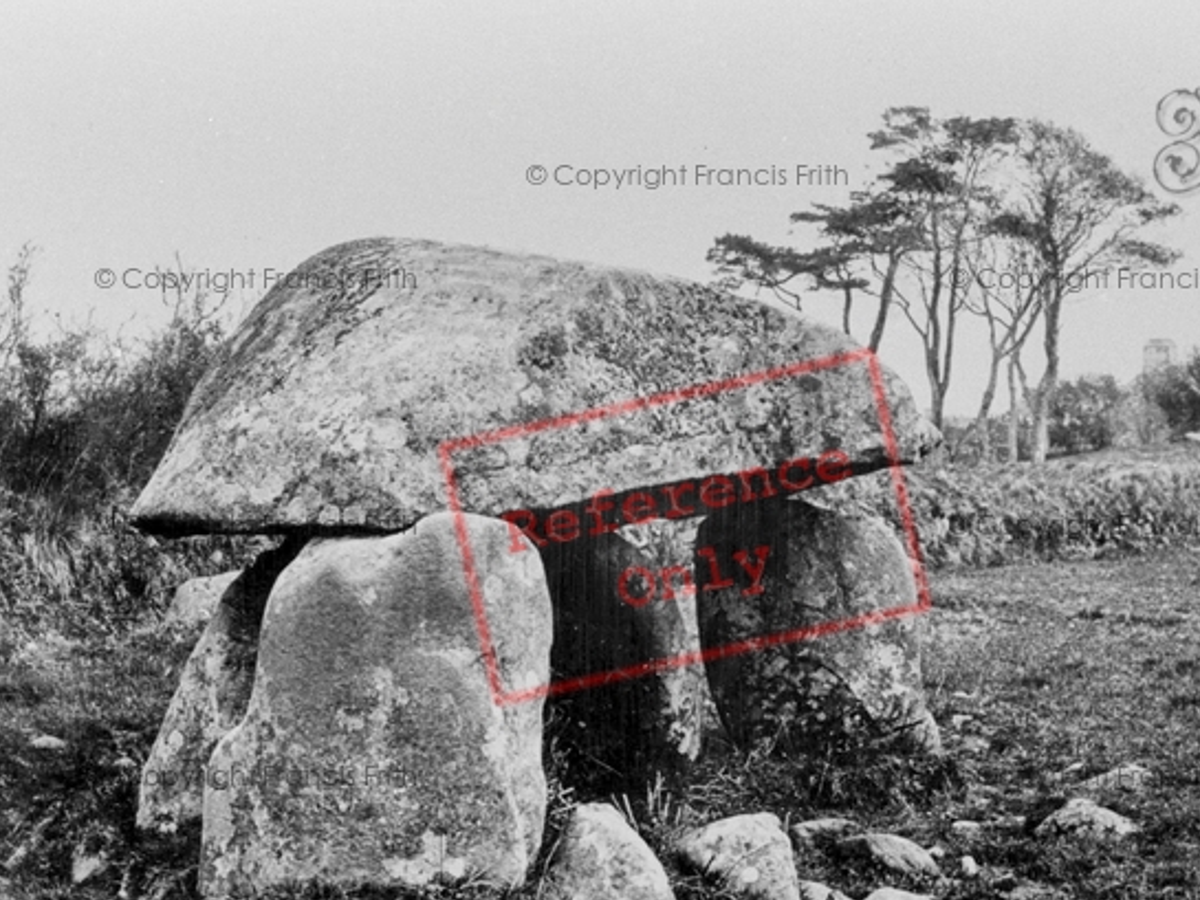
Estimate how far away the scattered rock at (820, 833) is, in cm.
752.7
